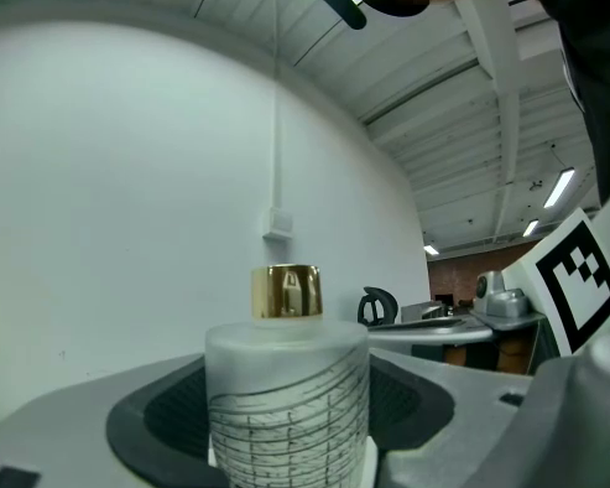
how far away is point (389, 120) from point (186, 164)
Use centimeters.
~172.6 centimeters

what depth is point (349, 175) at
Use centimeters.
~104.0 centimeters

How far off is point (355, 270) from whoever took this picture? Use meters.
~0.863 meters

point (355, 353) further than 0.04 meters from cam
yes

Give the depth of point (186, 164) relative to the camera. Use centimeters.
~44.1 centimeters

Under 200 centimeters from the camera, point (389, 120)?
yes

